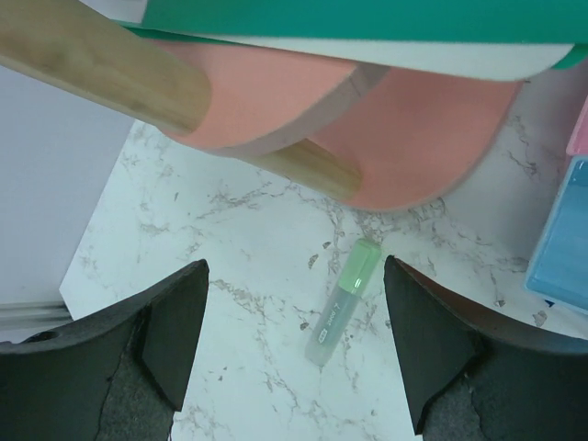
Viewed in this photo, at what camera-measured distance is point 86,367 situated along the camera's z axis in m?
0.065

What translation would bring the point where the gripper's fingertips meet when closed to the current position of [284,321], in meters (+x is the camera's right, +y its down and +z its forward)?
(-0.013, 0.079, 0.205)

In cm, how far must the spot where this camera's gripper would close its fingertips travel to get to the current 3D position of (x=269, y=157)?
7.8

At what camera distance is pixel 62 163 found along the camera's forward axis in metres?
0.519

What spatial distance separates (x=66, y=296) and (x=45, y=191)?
191 millimetres

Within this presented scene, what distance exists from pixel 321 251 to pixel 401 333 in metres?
0.219

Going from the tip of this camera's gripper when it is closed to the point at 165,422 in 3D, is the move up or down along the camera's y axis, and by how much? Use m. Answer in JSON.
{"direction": "down", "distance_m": 0.039}

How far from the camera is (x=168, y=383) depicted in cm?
10.4

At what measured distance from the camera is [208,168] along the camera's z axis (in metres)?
0.446

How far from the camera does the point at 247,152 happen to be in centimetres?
14.9

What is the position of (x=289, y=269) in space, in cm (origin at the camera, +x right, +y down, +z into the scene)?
(-0.9, 4.7, 35.8)

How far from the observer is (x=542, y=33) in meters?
0.085

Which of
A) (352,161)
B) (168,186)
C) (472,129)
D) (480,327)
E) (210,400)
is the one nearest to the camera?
(480,327)

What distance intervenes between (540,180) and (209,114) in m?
0.229

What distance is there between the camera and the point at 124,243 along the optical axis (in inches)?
20.78

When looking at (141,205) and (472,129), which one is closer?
(472,129)

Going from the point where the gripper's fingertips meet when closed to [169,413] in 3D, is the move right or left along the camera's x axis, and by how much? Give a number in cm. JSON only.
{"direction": "left", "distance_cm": 3.6}

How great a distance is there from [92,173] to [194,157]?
20.9 centimetres

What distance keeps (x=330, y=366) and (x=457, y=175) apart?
19.4cm

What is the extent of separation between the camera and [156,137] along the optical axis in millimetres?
517

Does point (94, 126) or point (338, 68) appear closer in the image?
point (338, 68)

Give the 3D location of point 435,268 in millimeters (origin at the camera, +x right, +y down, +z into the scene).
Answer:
(106, 37, 282)

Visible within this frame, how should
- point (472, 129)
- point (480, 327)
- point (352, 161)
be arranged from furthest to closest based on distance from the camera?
point (352, 161) → point (472, 129) → point (480, 327)

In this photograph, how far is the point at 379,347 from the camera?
298 mm

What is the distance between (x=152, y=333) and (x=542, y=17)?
4.84 inches

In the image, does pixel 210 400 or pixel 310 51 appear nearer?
pixel 310 51

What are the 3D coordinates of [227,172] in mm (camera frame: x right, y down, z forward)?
(-85, -59, 426)
